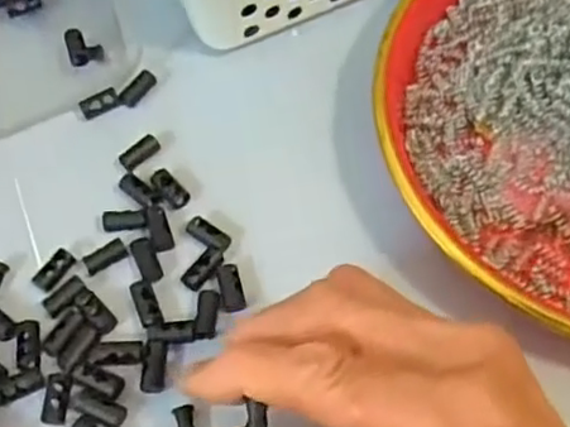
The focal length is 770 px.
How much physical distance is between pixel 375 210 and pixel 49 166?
0.481 feet

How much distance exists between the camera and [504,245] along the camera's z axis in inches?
12.07

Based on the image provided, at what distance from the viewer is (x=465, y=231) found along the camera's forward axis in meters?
0.308

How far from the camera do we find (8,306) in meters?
0.304

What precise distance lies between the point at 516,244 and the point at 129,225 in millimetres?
157

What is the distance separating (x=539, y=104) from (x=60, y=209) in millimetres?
209

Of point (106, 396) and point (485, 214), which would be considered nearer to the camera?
point (106, 396)

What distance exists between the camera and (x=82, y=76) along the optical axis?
364mm

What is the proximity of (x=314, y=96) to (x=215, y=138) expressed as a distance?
0.056 m

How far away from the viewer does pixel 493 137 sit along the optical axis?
0.328m

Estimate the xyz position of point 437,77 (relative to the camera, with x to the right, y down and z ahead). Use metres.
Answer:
(0.068, -0.061, 0.346)

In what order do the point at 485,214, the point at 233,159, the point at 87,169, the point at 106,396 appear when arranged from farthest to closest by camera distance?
the point at 233,159 > the point at 87,169 > the point at 485,214 > the point at 106,396

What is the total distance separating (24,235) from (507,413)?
0.706ft

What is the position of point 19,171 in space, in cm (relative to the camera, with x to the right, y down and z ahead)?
(-11.9, -1.9, 34.4)

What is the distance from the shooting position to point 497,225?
0.310 meters

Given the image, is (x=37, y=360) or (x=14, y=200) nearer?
(x=37, y=360)

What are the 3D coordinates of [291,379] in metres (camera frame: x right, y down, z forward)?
(0.002, 0.045, 0.209)

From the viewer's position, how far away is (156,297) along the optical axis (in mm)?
307

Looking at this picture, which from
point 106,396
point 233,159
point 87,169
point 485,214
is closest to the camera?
point 106,396

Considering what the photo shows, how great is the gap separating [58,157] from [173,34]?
81mm

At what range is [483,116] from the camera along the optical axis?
0.331m

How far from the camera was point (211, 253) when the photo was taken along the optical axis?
0.311 metres

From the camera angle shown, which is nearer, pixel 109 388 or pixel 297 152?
pixel 109 388
